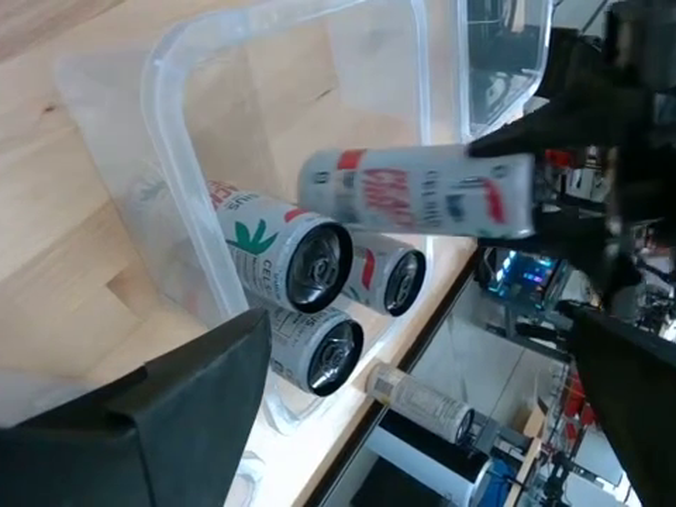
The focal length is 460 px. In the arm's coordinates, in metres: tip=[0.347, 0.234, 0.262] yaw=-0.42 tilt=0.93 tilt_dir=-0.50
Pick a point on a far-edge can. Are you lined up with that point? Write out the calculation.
Far-edge can: at (289, 244)
Spot straight below the gripper: (21, 164)
Error right in the picture ≈ 0.060 m
Error up in the picture ≈ -0.030 m
Picture right, in the arm's axes = (cos(yaw), sin(yaw)) = (cos(-0.42), sin(-0.42)) = (0.913, -0.408)
Picture up, in the arm's axes = (-sin(yaw), cos(yaw)) = (0.408, 0.913)
Move = error right * picture right + error up * picture up = 0.060 * (0.913, -0.408) + (-0.030) * (0.408, 0.913) = (0.043, -0.052) m
Target = tip + move = (0.347, 0.234) + (0.043, -0.052) = (0.390, 0.182) m
Distance to move = sqrt(0.043^2 + (-0.052)^2) = 0.067 m
Lined up (within 0.02 m)? 0.067 >= 0.02, so no
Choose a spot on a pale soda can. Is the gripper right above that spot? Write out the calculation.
Pale soda can: at (420, 189)
Spot straight below the gripper: (21, 164)
Error right in the picture ≈ 0.147 m
Error up in the picture ≈ -0.018 m
Picture right, in the arm's axes = (cos(yaw), sin(yaw)) = (cos(-0.42), sin(-0.42)) = (0.913, -0.408)
Picture up, in the arm's axes = (-sin(yaw), cos(yaw)) = (0.408, 0.913)
Move = error right * picture right + error up * picture up = 0.147 * (0.913, -0.408) + (-0.018) * (0.408, 0.913) = (0.127, -0.076) m
Target = tip + move = (0.347, 0.234) + (0.127, -0.076) = (0.474, 0.158) m
Distance to move = sqrt(0.127^2 + (-0.076)^2) = 0.148 m
Lined up (within 0.02 m)? 0.148 >= 0.02, so no
